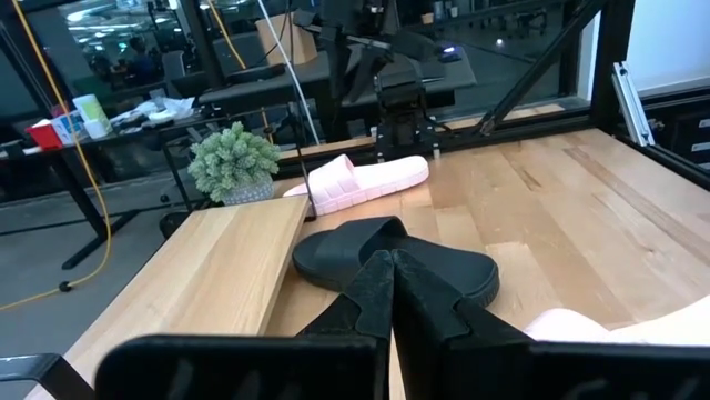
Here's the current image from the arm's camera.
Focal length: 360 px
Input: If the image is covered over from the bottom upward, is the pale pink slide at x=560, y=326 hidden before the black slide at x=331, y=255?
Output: Yes.
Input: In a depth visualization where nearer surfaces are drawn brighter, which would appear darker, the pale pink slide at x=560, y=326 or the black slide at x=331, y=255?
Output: The black slide.
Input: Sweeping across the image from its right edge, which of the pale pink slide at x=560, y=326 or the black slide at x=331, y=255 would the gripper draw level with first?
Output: The pale pink slide.
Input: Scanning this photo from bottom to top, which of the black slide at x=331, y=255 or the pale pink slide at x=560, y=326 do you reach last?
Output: The black slide.
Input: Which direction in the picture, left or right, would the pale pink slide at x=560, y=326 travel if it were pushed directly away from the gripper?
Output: Right.
